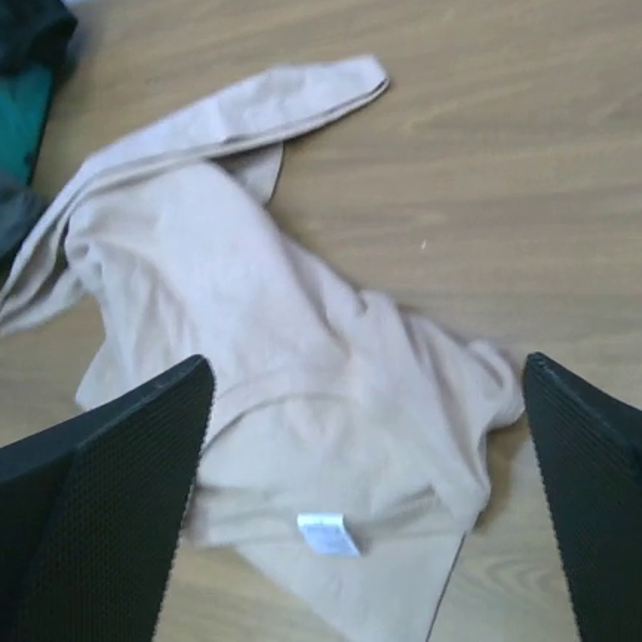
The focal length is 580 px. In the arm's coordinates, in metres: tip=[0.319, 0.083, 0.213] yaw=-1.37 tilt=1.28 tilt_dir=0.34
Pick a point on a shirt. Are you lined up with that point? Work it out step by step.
Shirt: at (369, 375)
Where the gripper would land, going straight down: (534, 444)
Error right in the picture ≈ -0.095 m
Error up in the picture ≈ 0.047 m
Picture right, in the arm's axes = (cos(yaw), sin(yaw)) = (cos(-1.37), sin(-1.37)) = (0.199, -0.980)
Picture up, in the arm's axes = (-sin(yaw), cos(yaw)) = (0.980, 0.199)
Move = error right * picture right + error up * picture up = -0.095 * (0.199, -0.980) + 0.047 * (0.980, 0.199) = (0.027, 0.102) m
Target = tip + move = (0.319, 0.083) + (0.027, 0.102) = (0.346, 0.185) m
Length of the move = sqrt(0.027^2 + 0.102^2) = 0.106 m
Lined up (within 0.02 m)? 0.106 >= 0.02, so no
